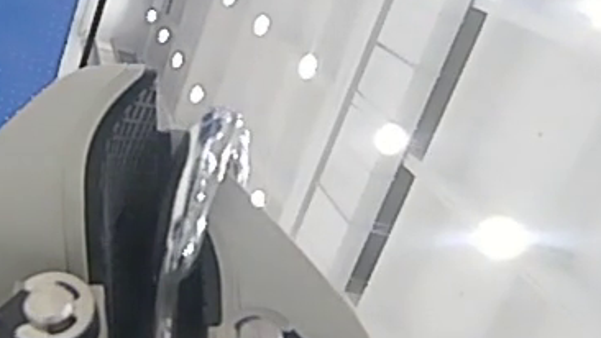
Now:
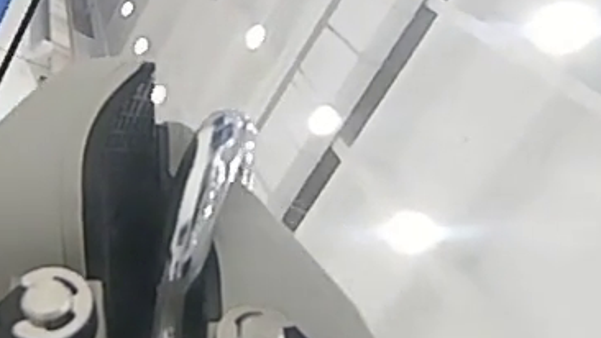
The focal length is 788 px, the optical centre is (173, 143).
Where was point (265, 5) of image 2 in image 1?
[312, 34]
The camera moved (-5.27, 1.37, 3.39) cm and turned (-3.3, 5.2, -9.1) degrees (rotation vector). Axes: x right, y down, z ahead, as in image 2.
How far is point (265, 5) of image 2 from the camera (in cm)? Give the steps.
Match in image 1: (312, 34)
Lens distortion: small
With the camera's turn undone = (312, 34) rotated by (3.3, -5.2, 9.1) degrees = (259, 7)
Disparity in x = 259 - 265 = -6 px, too small to triangulate
Depth by eye ≈ 741.5 cm
